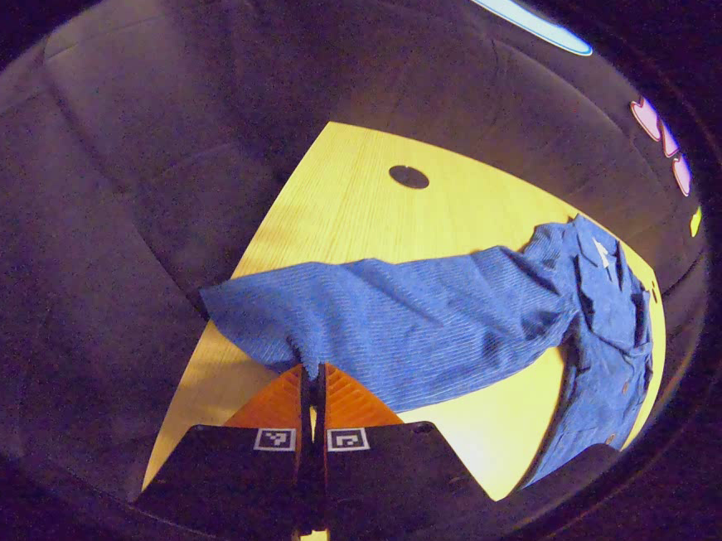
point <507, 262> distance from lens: 28.3 centimetres.
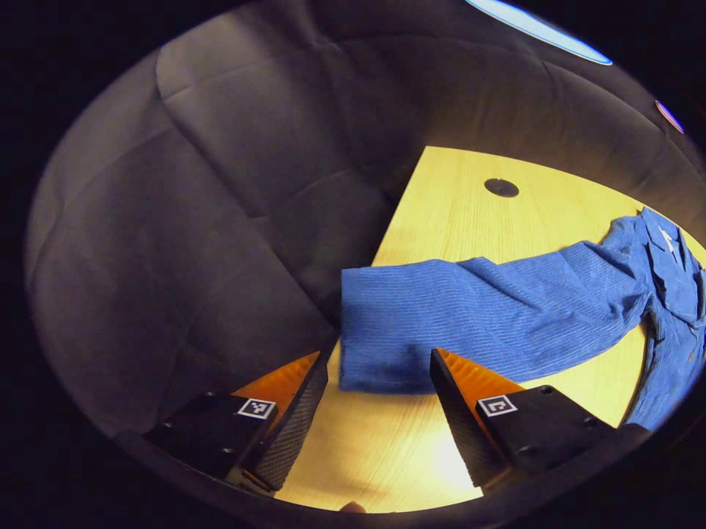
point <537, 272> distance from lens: 19.6 centimetres.
